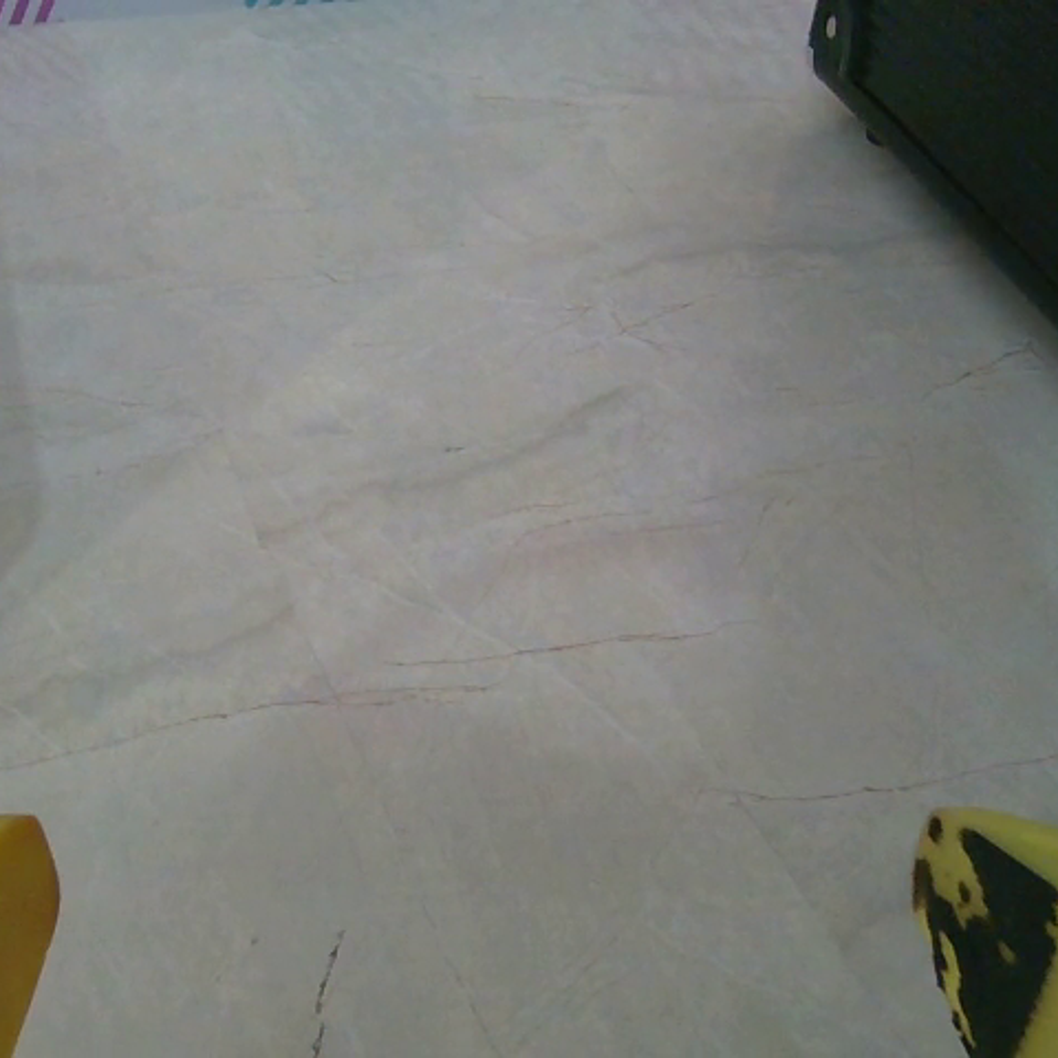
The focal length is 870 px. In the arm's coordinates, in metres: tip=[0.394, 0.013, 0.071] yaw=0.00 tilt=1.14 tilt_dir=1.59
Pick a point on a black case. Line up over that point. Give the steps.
Black case: pixel (1034, 111)
Going straight down, the gripper lands at: (505, 980)
Offset right in the picture ≈ 0.125 m
Offset up in the picture ≈ 0.159 m
Picture right, in the arm's axes = (cos(yaw), sin(yaw)) = (cos(0.00), sin(0.00)) = (1.000, 0.000)
Picture up, in the arm's axes = (-sin(yaw), cos(yaw)) = (0.000, 1.000)
Move = offset right · picture right + offset up · picture up = 0.125 · (1.000, 0.000) + 0.159 · (0.000, 1.000) = (0.125, 0.159) m
Goal = tip + move = (0.394, 0.013) + (0.125, 0.159) = (0.519, 0.172) m
Distance to move = √(0.125² + 0.159²) = 0.202 m
Lined up to begin with (within 0.02 m)? 0.202 ≥ 0.02, so no
